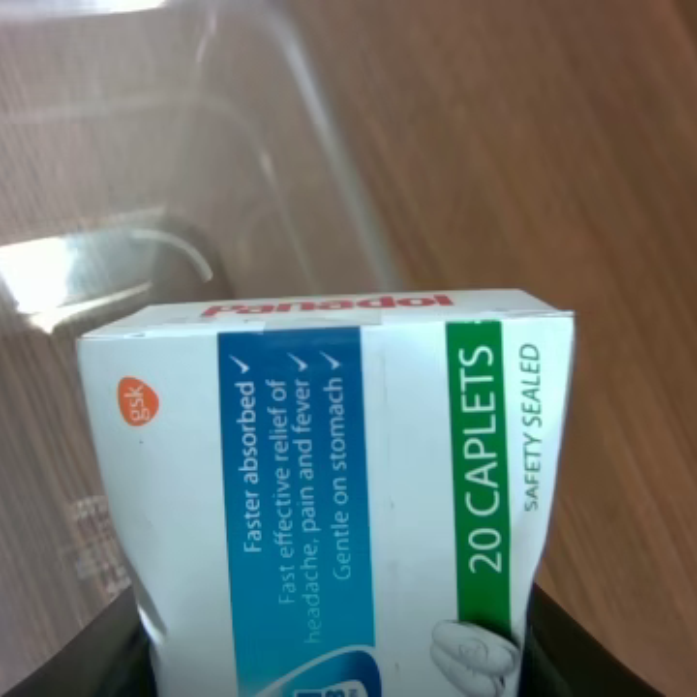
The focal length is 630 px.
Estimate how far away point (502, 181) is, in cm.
29.0
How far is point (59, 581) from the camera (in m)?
0.193
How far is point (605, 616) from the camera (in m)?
0.260
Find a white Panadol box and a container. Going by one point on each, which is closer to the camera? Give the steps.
White Panadol box: pixel (328, 428), depth: about 6.7 cm
Container: pixel (31, 165), depth: about 21.6 cm
Depths: 6.7 < 21.6
Answer: white Panadol box
